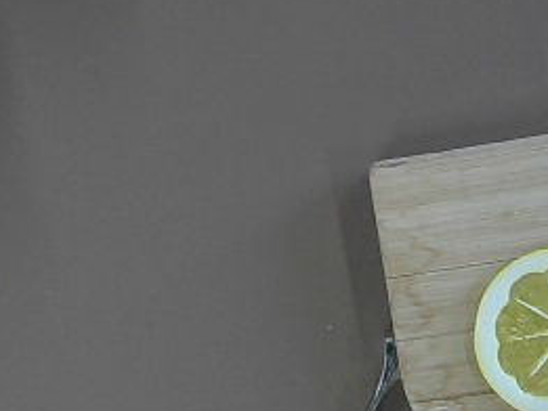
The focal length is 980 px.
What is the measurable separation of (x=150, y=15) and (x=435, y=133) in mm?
113

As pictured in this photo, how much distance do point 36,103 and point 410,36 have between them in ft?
0.458

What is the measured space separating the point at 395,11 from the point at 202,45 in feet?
0.234

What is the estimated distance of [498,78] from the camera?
346mm

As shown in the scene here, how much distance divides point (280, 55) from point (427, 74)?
2.11 inches

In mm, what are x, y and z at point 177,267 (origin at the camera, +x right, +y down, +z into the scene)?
(-35, 23, 360)

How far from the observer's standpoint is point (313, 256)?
1.163 ft

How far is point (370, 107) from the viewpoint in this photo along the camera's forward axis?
0.351 m

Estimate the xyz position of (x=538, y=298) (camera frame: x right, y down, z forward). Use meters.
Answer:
(0.089, 0.032, 0.327)

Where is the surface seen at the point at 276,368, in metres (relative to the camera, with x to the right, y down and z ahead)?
(0.001, 0.059, 0.357)

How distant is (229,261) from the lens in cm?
35.8

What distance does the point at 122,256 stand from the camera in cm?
36.2

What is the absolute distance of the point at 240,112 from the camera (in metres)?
0.357

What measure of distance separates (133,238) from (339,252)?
0.249 ft

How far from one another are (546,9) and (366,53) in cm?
6.6

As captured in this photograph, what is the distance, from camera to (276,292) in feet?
1.169

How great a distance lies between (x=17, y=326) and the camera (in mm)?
367

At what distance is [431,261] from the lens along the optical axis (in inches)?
13.17
